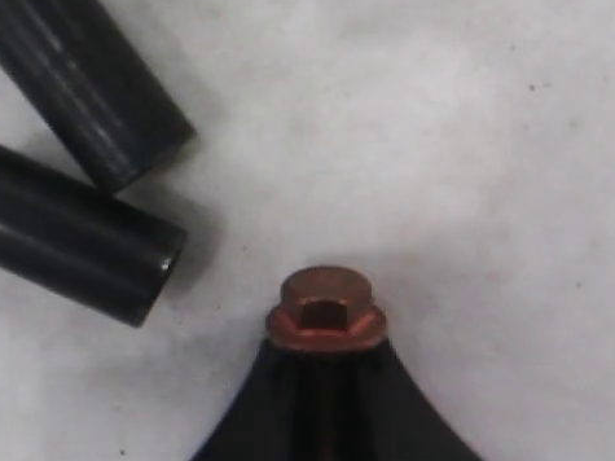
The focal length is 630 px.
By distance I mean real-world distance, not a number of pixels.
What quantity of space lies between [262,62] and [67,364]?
0.061m

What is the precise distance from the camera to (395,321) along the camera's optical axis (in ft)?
0.371

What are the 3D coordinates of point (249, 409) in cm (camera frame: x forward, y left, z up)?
(9.4, 0.8, -2.6)

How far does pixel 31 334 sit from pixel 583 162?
3.86 inches

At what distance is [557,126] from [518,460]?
63 mm

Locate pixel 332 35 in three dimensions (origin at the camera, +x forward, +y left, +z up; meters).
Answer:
(0.100, -0.004, 0.031)

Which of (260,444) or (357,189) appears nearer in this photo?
(260,444)

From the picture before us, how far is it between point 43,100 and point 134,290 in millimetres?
30

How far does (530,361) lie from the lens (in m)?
0.116

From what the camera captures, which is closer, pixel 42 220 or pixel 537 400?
pixel 42 220

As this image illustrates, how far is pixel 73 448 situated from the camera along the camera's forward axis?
116mm

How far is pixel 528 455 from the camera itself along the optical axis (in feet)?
0.399

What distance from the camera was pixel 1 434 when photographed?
11.5 cm

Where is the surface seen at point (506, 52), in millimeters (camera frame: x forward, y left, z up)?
(102, -33, 29)

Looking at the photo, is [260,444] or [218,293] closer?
[260,444]

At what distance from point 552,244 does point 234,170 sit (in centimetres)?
5.7

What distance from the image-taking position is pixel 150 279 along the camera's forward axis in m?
0.094

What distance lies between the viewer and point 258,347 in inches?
4.44

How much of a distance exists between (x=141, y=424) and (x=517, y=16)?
0.095 m

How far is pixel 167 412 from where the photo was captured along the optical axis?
115mm

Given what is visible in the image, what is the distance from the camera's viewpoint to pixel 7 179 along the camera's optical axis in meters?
0.091
